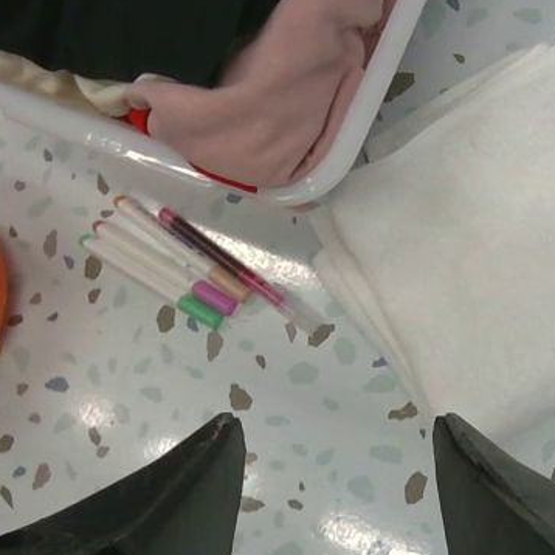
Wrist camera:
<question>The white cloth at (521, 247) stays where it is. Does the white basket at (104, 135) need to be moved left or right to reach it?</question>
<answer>Right</answer>
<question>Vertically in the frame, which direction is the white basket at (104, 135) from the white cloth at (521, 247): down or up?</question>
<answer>Up</answer>
